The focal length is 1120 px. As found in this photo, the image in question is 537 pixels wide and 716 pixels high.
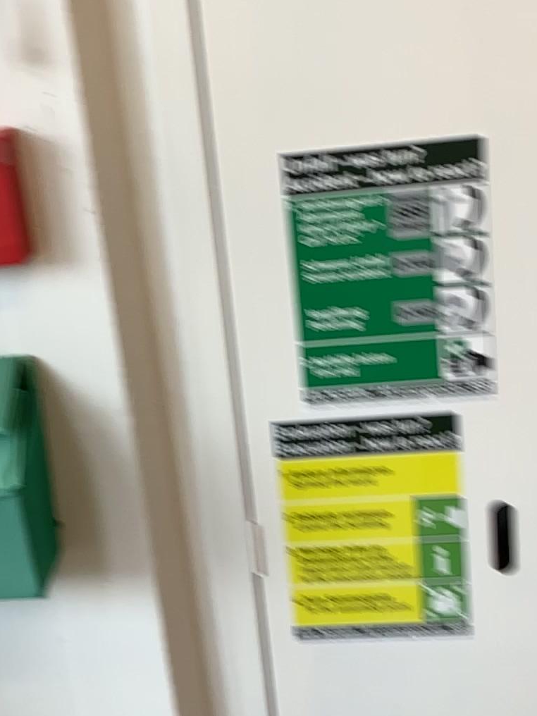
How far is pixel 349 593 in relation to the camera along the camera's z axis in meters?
1.33

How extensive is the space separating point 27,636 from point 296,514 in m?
0.35

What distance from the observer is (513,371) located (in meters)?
1.22

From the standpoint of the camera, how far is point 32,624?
52.0 inches

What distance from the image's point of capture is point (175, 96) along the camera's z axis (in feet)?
3.66

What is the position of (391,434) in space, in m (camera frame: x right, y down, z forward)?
(0.13, 0.08, 1.26)

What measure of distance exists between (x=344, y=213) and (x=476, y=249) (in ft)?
0.47

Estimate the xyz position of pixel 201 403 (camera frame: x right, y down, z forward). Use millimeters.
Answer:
(-75, 50, 1249)

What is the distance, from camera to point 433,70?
110 centimetres

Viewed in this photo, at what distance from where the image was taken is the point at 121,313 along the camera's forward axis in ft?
3.87

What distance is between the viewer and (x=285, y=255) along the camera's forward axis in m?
1.18

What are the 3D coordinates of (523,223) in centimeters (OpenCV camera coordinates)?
(26, -14, 116)

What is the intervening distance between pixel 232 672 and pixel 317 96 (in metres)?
0.70

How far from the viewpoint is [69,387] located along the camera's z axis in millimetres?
1201

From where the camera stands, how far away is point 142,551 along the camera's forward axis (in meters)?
1.28
